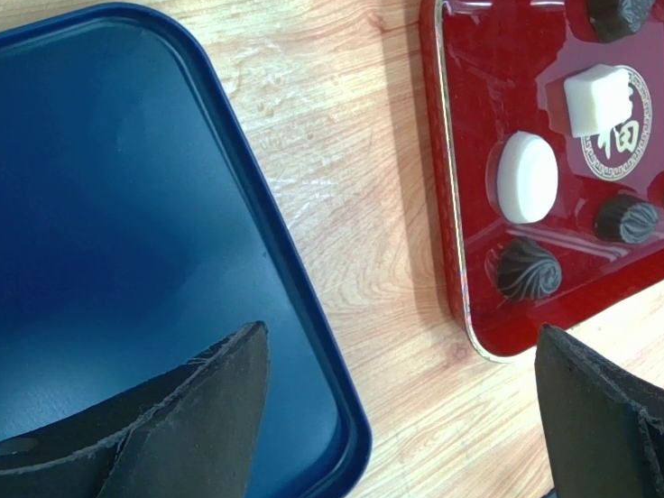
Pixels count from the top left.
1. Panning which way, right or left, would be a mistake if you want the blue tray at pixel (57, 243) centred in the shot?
right
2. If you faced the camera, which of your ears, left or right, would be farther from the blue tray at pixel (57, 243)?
left
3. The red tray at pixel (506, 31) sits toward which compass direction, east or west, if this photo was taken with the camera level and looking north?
east
